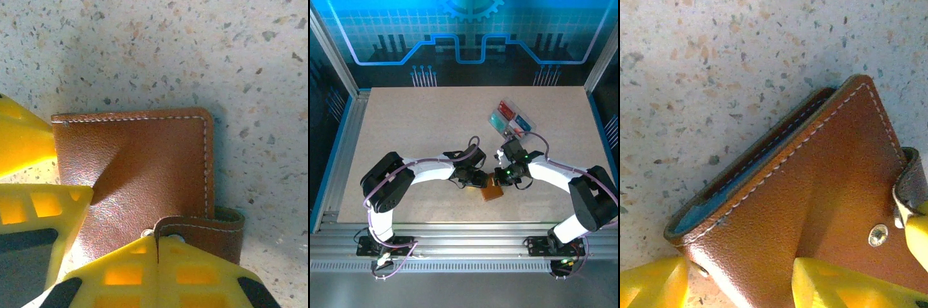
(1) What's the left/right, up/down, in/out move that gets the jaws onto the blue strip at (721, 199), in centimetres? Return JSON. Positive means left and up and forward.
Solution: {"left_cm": 0.5, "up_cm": 3.0, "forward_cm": -0.2}
